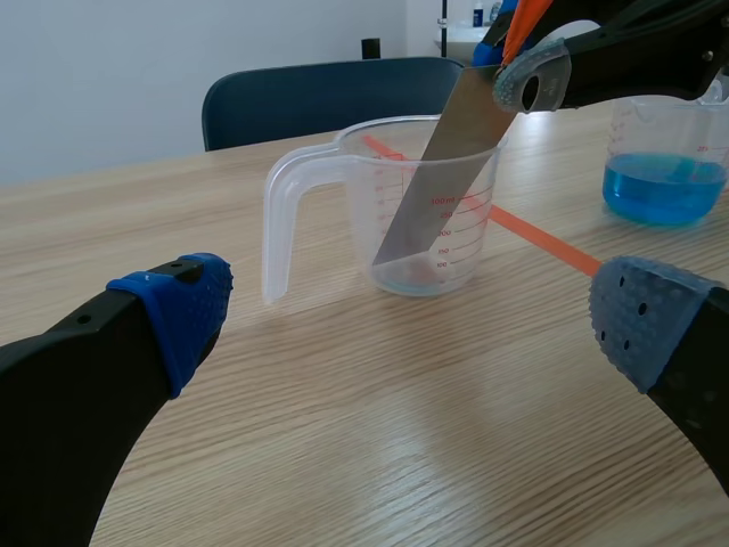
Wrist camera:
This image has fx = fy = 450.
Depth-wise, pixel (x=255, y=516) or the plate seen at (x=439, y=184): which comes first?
Pixel (x=255, y=516).
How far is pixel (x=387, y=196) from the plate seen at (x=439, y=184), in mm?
About 25 millimeters.
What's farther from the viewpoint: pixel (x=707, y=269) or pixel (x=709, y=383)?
Pixel (x=707, y=269).
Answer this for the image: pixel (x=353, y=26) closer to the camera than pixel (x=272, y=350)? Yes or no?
No.
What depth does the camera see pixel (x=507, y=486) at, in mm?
About 160 millimeters.
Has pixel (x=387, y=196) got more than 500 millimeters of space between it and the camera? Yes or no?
No.
